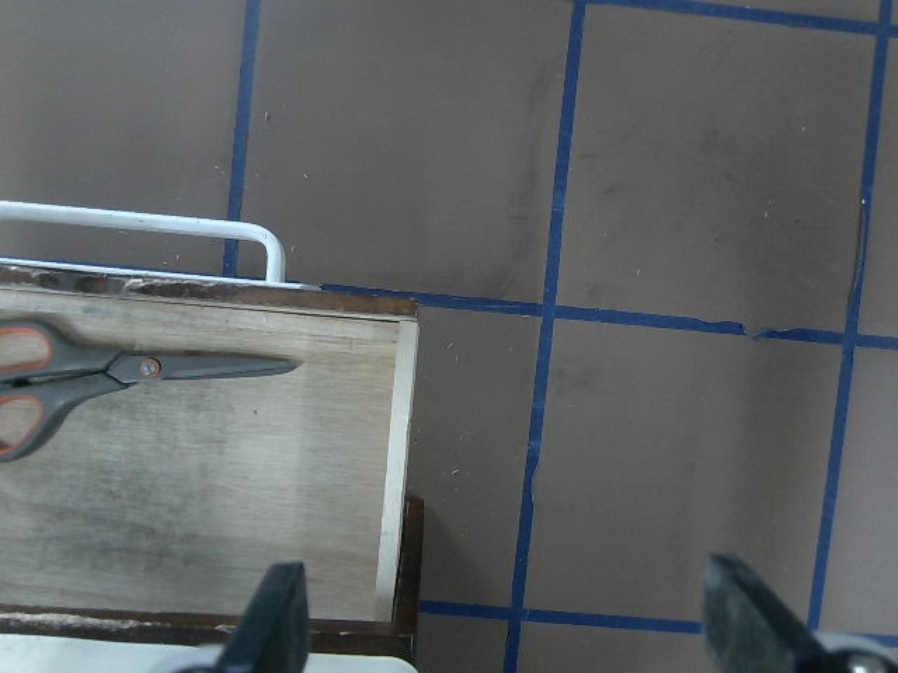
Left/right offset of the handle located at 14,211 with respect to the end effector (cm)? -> left 24.0 centimetres
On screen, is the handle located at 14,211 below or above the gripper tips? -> above
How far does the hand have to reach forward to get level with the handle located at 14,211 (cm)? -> about 18.4 centimetres
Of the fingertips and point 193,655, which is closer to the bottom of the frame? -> point 193,655
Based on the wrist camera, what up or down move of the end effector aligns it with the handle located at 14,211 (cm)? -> up 10.5 centimetres
